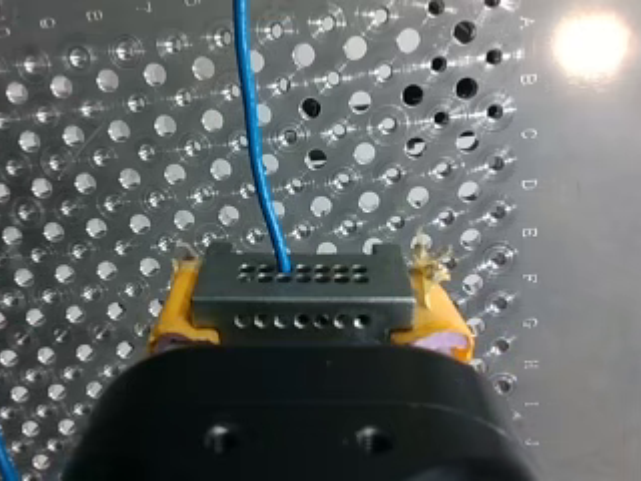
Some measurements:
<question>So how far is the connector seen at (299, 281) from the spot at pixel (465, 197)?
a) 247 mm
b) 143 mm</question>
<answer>b</answer>
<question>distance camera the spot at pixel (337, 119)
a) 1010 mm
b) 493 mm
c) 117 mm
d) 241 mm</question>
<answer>d</answer>
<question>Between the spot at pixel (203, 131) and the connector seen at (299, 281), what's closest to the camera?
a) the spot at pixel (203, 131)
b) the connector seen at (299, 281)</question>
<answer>b</answer>
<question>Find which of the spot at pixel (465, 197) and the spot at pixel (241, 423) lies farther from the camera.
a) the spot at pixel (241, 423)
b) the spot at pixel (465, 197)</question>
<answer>b</answer>
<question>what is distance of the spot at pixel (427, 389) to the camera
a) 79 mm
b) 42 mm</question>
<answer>a</answer>
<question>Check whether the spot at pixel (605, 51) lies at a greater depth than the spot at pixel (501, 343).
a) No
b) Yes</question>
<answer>a</answer>
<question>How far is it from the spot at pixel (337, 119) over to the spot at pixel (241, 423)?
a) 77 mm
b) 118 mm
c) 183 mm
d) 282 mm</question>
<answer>c</answer>
